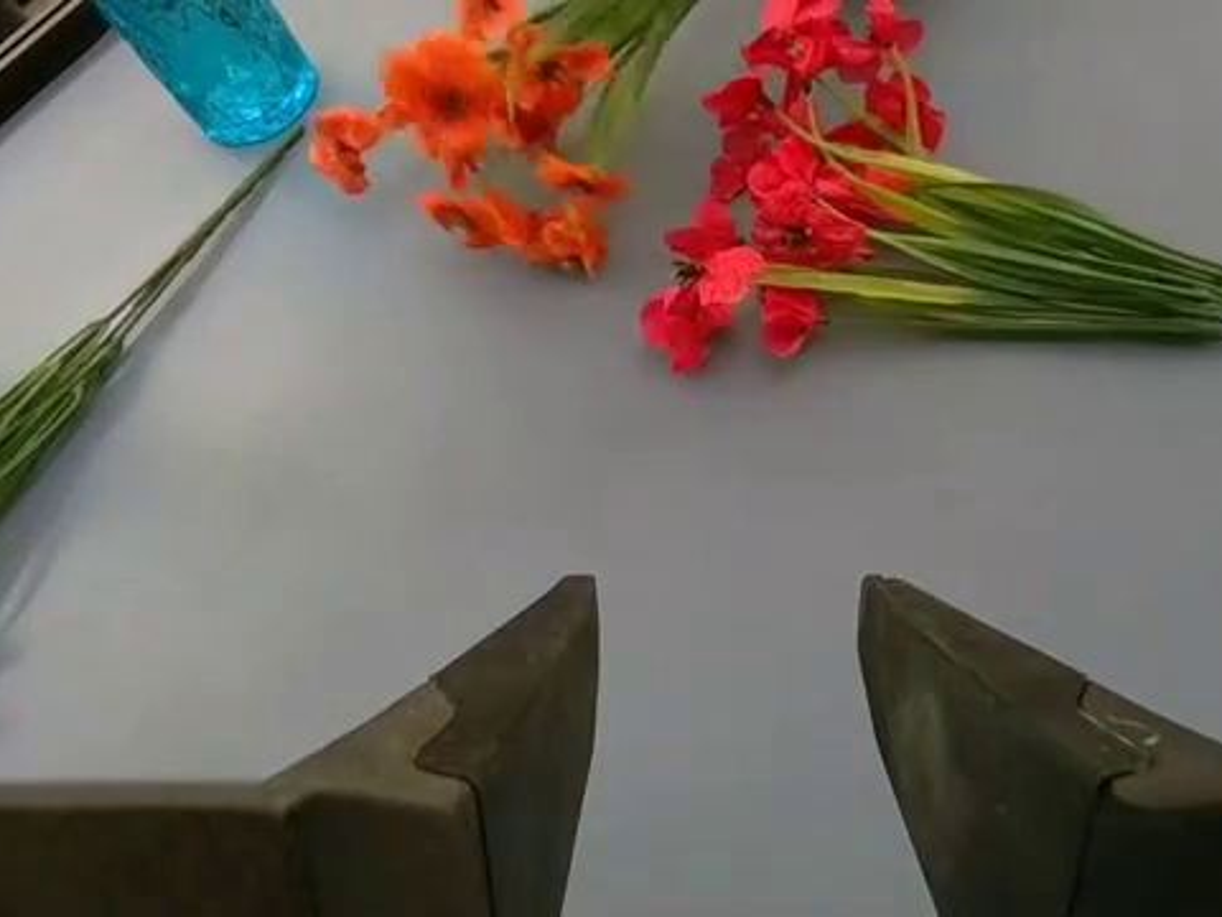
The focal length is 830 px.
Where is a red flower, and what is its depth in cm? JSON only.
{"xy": [793, 314], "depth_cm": 27.2}
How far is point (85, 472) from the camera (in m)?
0.325
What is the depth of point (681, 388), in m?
0.289
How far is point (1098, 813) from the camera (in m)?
0.058
